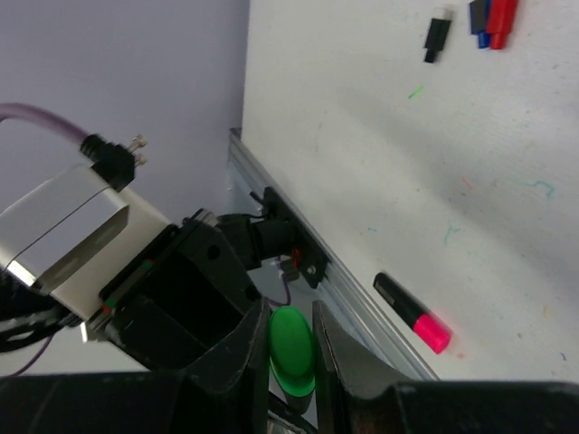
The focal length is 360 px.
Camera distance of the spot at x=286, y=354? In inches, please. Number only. 4.8
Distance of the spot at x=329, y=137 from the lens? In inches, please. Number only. 18.3
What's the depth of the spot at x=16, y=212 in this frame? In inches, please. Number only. 4.5
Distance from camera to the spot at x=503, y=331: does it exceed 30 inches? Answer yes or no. no
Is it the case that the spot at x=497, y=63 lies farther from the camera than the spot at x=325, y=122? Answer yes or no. no
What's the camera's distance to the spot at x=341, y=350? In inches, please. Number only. 3.5
